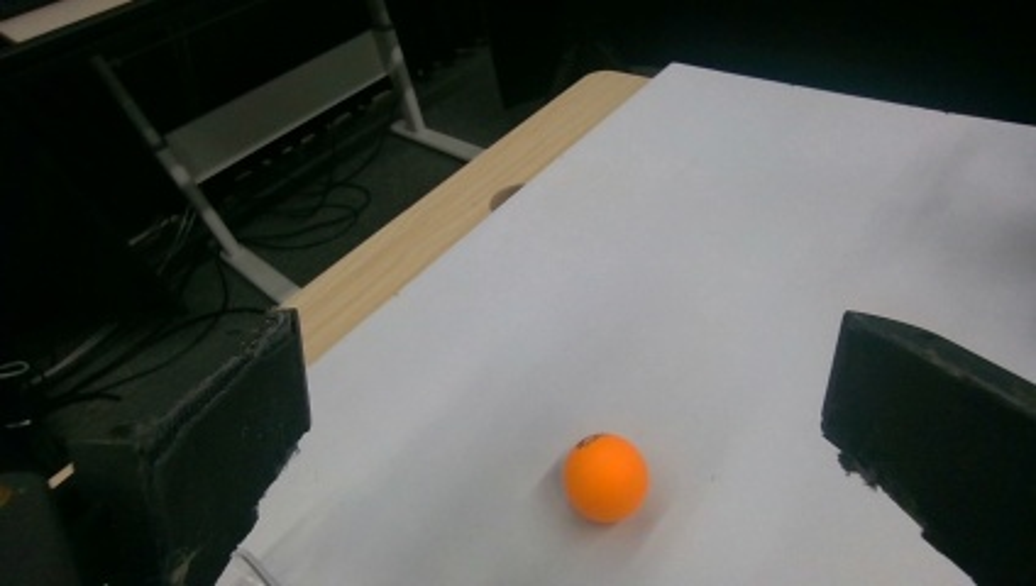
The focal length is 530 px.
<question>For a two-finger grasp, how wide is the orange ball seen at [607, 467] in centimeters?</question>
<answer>Roughly 3.9 cm</answer>
